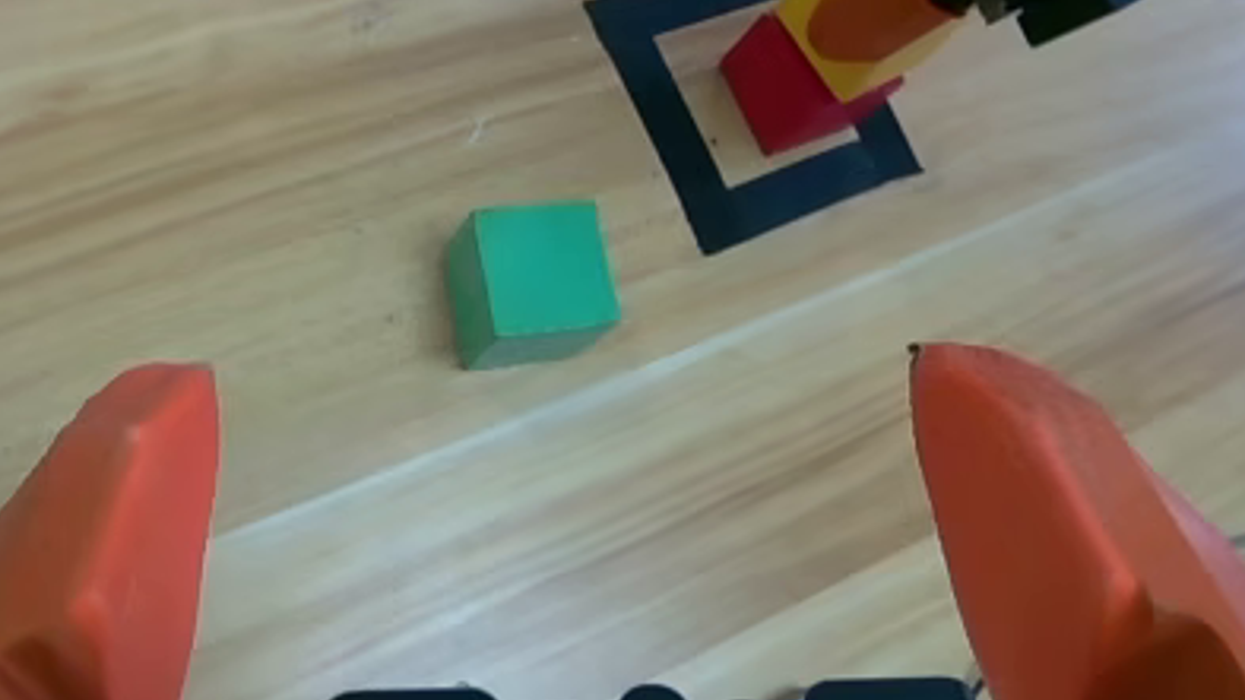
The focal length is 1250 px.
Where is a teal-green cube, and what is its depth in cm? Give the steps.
Pixel: (527, 270)
Edges: (452, 293), (609, 272)
Apparent size = sqrt((609 - 452)^2 + (293 - 272)^2) = 158 px
True size: about 5.0 cm
Distance = focal length * true size / apparent size = 1250 * 5.0 / 158 = 39.6 cm
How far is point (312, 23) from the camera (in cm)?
42.0
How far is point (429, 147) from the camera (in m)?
0.419
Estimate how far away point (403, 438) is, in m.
0.389
